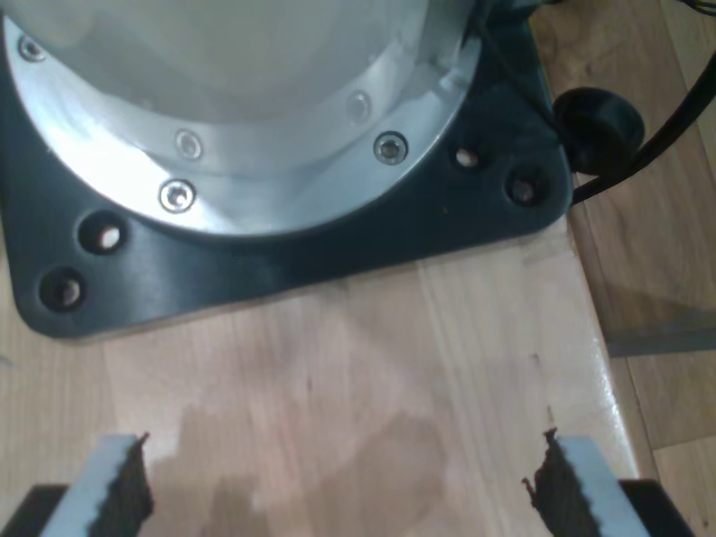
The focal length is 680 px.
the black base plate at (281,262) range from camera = 175 mm
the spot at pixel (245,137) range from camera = 156 mm
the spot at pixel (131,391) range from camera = 174 mm
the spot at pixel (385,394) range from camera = 174 mm
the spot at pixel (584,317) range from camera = 178 mm
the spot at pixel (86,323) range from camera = 171 mm
